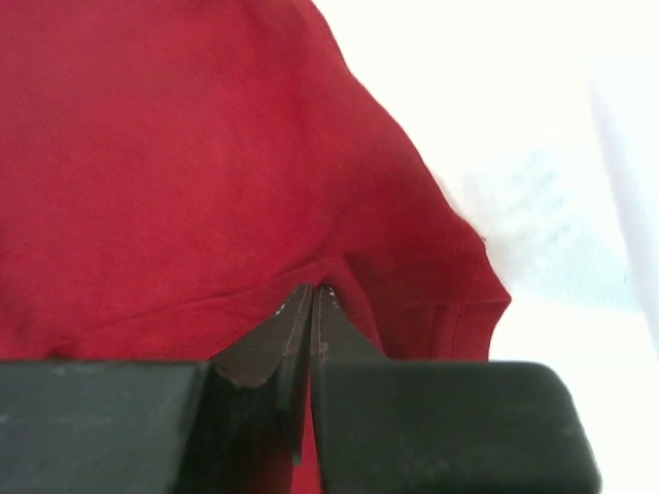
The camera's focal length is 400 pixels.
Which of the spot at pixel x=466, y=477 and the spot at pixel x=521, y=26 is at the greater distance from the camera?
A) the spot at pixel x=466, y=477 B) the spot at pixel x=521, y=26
B) the spot at pixel x=521, y=26
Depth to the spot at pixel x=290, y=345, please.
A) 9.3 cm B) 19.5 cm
A) 9.3 cm
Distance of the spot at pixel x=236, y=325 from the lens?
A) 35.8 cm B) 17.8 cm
B) 17.8 cm
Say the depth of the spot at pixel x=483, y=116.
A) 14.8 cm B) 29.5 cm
A) 14.8 cm
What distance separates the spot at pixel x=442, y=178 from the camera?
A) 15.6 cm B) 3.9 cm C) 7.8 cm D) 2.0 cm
A) 15.6 cm
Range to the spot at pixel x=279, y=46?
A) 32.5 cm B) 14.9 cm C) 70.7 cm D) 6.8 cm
B) 14.9 cm
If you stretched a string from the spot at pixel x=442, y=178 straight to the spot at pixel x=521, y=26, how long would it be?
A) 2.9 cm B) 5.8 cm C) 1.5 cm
B) 5.8 cm
